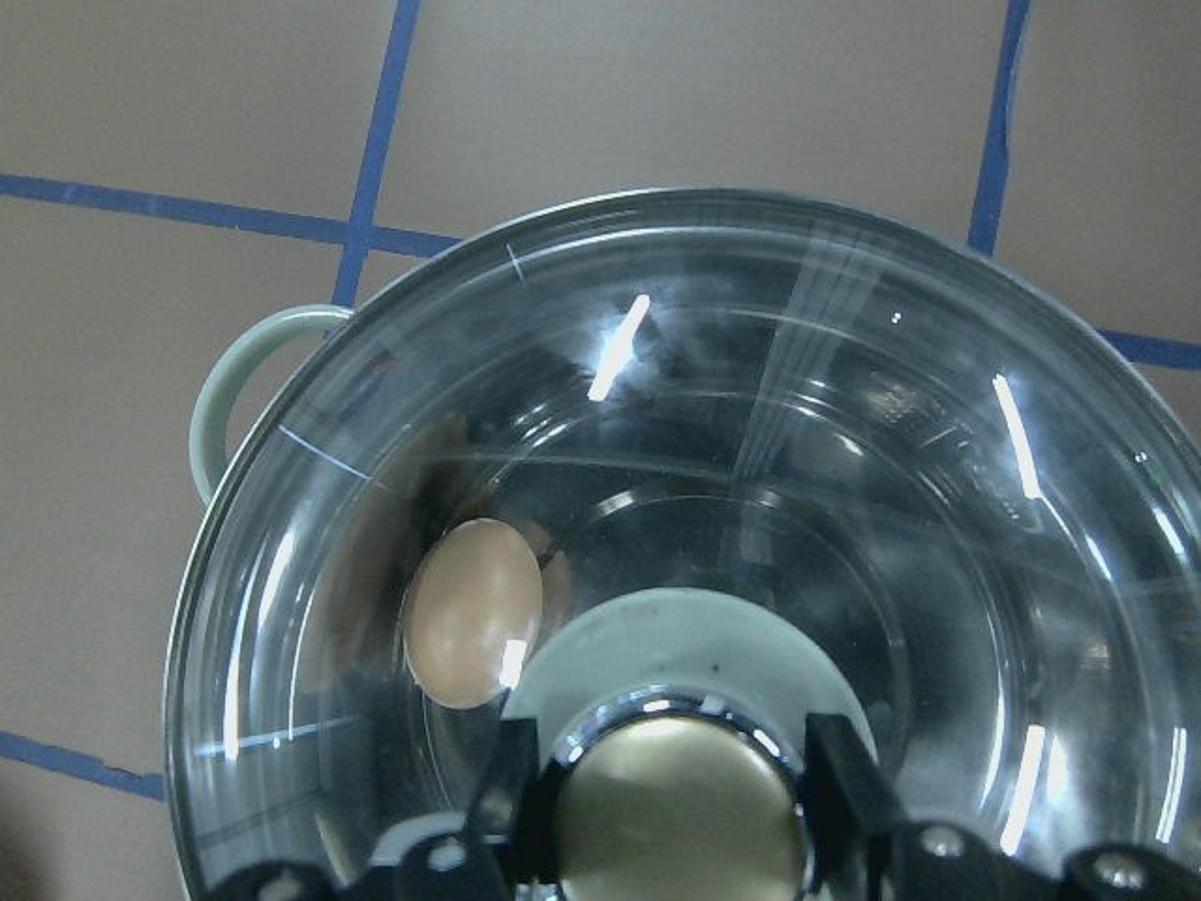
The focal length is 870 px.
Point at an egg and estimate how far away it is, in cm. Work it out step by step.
Position in the image: (473, 599)
Edge pixels: (433, 699), (511, 526)
Span in the image = √((511 - 433)² + (699 - 526)²) = 190 px
Physical span ≈ 5.8 cm
Depth = focal length · physical span / span in the image = 870 · 5.8 / 190 = 26.6 cm
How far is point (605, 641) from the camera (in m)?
0.162
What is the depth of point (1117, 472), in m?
0.195
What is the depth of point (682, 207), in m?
0.203
